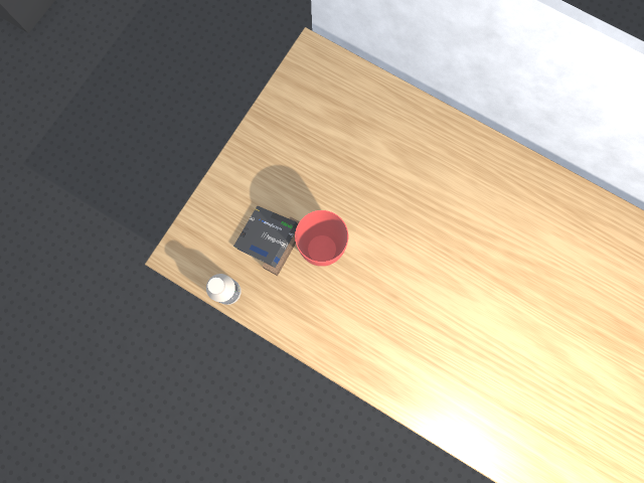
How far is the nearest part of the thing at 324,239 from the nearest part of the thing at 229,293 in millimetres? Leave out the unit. 139
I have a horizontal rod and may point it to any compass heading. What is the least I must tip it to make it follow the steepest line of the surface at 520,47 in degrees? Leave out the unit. 90
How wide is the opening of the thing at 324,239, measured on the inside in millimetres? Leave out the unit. 95
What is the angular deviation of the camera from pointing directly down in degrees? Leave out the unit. 11
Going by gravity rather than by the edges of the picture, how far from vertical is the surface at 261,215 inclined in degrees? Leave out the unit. 64
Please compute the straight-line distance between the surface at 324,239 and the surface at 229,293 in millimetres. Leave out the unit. 231
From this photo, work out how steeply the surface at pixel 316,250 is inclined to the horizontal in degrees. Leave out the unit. 0
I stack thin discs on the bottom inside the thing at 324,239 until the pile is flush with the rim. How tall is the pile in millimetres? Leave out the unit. 133
